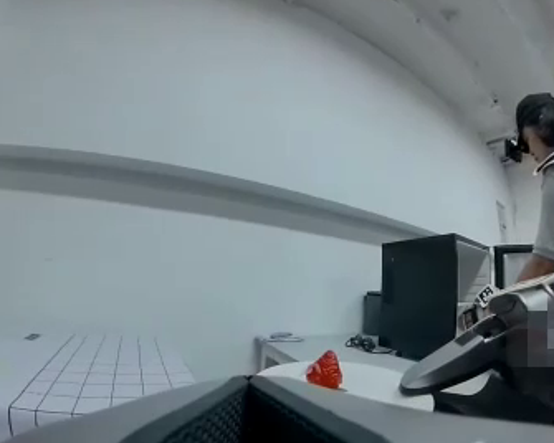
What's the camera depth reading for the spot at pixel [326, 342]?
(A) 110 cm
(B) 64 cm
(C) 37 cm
(A) 110 cm

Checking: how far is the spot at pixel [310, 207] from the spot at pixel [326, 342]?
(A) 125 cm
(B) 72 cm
(B) 72 cm

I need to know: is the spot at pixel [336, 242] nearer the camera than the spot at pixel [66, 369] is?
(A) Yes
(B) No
(B) No

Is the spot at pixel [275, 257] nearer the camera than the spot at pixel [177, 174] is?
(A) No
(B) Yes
(A) No

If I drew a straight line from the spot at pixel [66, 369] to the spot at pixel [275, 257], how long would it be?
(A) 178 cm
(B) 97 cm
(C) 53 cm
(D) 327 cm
(B) 97 cm

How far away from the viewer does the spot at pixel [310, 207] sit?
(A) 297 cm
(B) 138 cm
(B) 138 cm

